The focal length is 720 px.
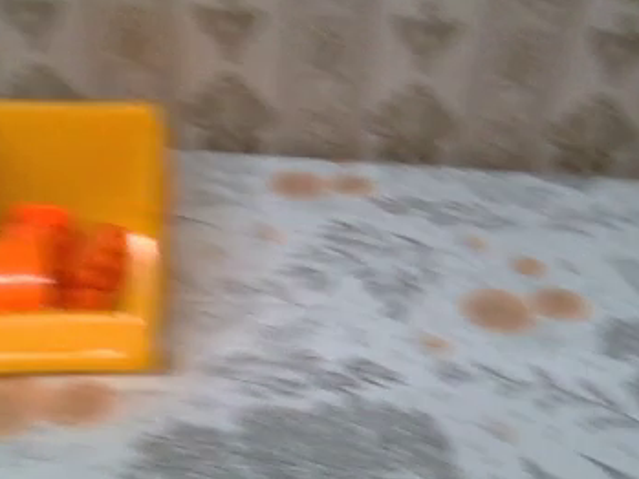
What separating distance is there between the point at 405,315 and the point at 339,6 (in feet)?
0.763

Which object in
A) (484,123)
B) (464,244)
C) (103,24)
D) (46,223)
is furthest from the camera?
(484,123)

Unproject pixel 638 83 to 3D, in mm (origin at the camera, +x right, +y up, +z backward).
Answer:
(237, 116, -549)

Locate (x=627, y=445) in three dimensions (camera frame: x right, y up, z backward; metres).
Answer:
(0.153, -0.102, -0.347)

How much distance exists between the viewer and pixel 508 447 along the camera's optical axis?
0.342 meters

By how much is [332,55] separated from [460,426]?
0.300m

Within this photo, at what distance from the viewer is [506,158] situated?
584mm

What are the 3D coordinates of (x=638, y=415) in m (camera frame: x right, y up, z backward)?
(0.165, -0.092, -0.364)

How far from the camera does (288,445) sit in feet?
1.095

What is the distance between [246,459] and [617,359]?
0.717 feet

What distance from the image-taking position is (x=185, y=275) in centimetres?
43.5

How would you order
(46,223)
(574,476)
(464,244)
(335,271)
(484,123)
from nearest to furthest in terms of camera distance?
(574,476) → (46,223) → (335,271) → (464,244) → (484,123)

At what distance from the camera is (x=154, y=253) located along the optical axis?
33.6 cm

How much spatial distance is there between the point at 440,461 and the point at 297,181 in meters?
0.262

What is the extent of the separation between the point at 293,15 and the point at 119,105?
0.492 ft

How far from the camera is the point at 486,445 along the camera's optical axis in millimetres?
342

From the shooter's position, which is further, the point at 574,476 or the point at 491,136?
the point at 491,136

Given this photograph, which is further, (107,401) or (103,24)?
(103,24)

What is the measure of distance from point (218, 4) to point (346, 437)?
1.070 ft

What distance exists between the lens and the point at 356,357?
1.269 feet

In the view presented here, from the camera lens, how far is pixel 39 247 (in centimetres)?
36.8

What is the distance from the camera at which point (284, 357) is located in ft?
1.256

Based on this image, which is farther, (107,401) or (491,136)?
(491,136)
